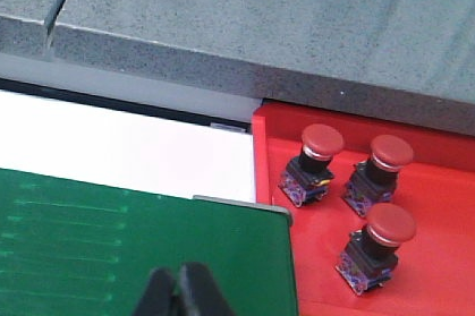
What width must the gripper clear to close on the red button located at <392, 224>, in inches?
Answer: 1.4 in
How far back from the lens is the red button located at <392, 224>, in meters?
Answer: 0.428 m
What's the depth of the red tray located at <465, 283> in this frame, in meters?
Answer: 0.495 m
